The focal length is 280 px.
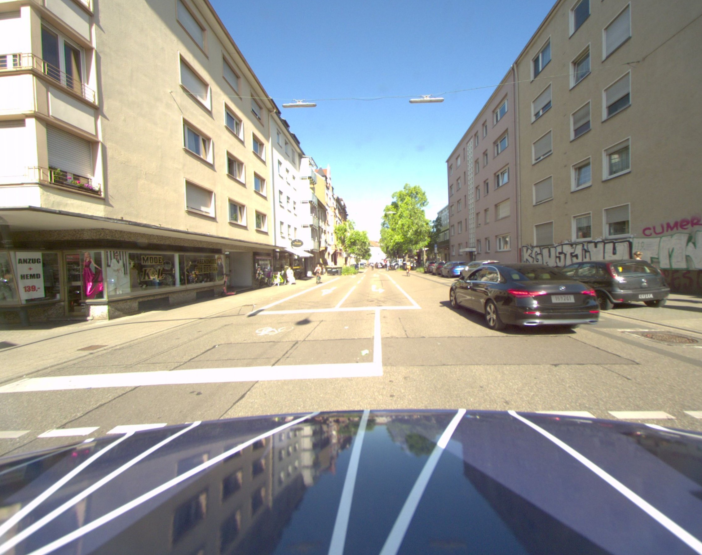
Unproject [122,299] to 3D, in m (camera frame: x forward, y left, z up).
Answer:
(9.64, 7.35, -0.70)

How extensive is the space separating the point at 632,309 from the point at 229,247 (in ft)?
58.7

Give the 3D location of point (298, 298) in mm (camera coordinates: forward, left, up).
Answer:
(14775, 2649, -1053)

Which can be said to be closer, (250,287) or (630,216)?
(630,216)

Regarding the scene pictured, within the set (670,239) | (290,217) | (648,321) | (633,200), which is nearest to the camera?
(648,321)

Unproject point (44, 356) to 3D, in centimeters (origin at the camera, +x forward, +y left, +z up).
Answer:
(632, 633, -163)

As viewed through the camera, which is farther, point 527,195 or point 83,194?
point 527,195

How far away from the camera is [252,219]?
1966cm

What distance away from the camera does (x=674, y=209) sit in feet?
30.7

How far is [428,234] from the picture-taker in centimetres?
4225

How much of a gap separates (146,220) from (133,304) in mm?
3105

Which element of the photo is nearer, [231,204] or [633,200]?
[633,200]

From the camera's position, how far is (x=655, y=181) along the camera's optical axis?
9975 mm

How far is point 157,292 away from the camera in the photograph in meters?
12.2

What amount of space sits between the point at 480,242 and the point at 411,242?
22187mm

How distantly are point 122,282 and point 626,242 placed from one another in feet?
63.6

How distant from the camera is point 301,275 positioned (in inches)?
1202

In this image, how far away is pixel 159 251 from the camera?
11.4 metres

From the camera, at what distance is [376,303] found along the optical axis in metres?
11.4

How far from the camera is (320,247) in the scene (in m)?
42.2

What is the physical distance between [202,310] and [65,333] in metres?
3.75

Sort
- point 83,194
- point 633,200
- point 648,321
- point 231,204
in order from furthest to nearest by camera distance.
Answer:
point 231,204 → point 633,200 → point 83,194 → point 648,321

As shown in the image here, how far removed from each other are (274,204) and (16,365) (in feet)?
64.0
